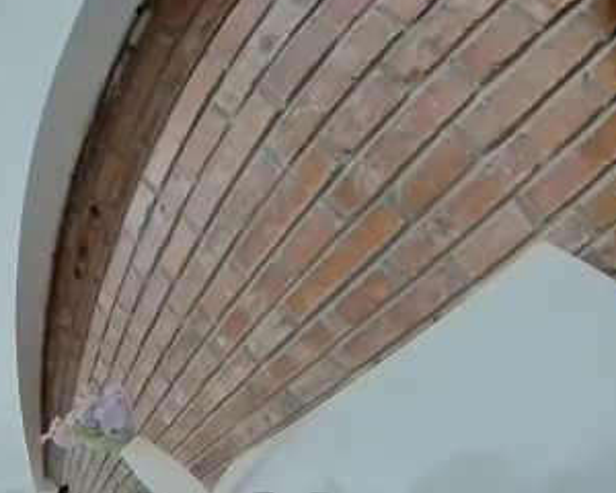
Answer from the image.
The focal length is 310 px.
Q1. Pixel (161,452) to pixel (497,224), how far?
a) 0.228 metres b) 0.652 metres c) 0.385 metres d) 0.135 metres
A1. b

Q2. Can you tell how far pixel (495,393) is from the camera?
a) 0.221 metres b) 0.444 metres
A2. a

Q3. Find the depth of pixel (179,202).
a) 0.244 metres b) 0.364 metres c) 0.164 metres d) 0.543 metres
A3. d

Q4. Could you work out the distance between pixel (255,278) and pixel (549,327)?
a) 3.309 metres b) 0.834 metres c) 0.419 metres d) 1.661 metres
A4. c

